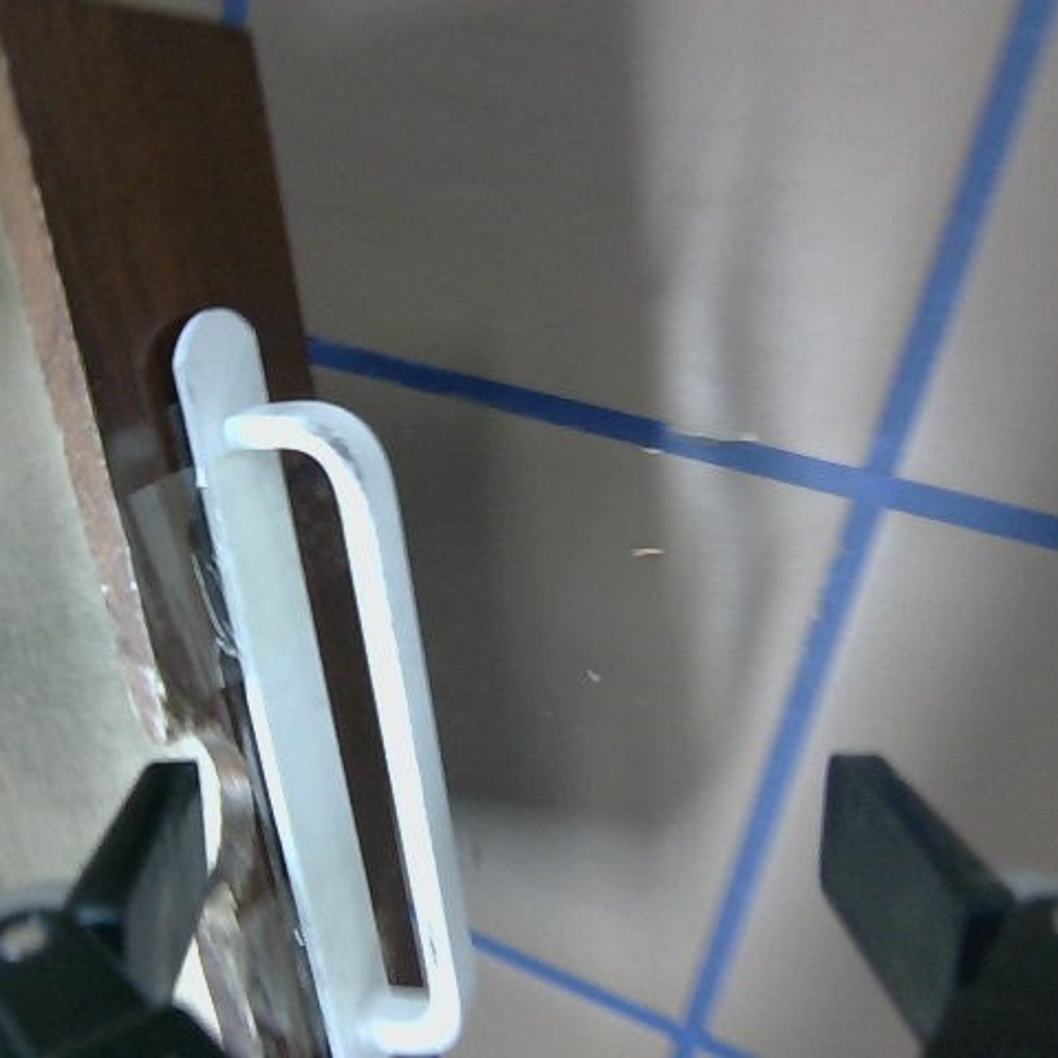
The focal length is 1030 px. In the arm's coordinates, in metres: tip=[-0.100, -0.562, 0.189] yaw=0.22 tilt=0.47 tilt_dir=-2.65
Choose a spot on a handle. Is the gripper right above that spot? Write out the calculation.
Handle: pixel (378, 1019)
Going straight down, the gripper lands at: (753, 471)
Error right in the image ≈ -0.051 m
Error up in the image ≈ -0.104 m
Image right, in the arm's axes = (cos(yaw), sin(yaw)) = (cos(0.22), sin(0.22)) = (0.976, 0.218)
Image up, in the arm's axes = (-sin(yaw), cos(yaw)) = (-0.218, 0.976)
Move = error right × image right + error up × image up = -0.051 × (0.976, 0.218) + (-0.104) × (-0.218, 0.976) = (-0.027, -0.113) m
Goal = tip + move = (-0.100, -0.562) + (-0.027, -0.113) = (-0.127, -0.675) m
Length of the move = √((-0.027)² + (-0.113)²) = 0.116 m
Lined up (within 0.02 m)? 0.116 ≥ 0.02, so no
